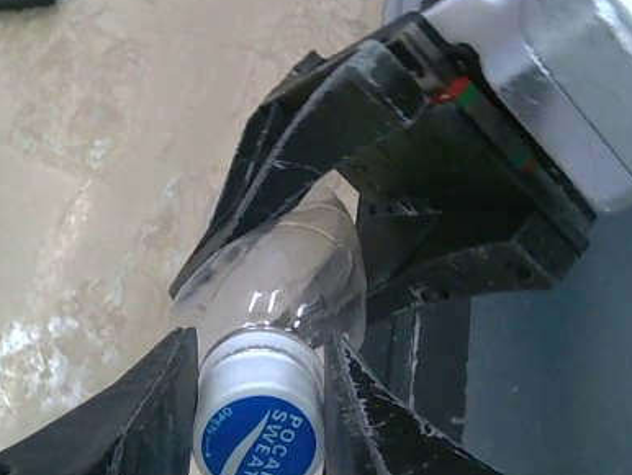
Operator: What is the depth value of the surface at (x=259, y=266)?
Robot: 18.3 cm
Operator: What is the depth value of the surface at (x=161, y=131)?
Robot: 53.8 cm
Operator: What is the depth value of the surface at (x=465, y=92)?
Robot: 16.5 cm
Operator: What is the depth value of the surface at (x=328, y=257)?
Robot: 19.1 cm
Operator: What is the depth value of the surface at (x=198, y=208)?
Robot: 52.4 cm
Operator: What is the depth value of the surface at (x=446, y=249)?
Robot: 19.2 cm
